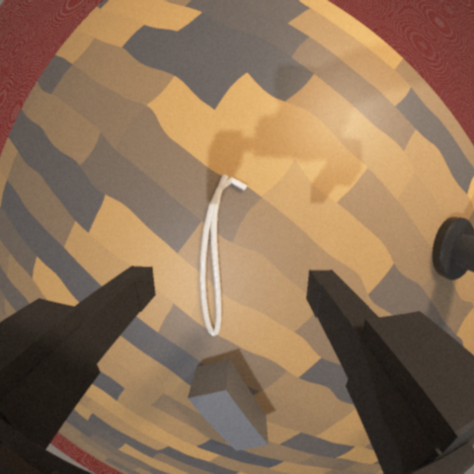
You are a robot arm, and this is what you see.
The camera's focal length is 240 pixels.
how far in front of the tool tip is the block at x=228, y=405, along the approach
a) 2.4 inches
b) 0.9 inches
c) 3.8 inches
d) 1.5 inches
a

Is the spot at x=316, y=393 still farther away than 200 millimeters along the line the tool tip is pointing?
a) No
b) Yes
a

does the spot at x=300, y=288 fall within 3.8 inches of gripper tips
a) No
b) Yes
a

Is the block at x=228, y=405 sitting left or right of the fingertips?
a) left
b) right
a

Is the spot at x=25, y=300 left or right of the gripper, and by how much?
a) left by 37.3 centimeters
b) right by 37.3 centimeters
a

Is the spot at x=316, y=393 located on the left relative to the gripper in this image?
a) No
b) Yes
a

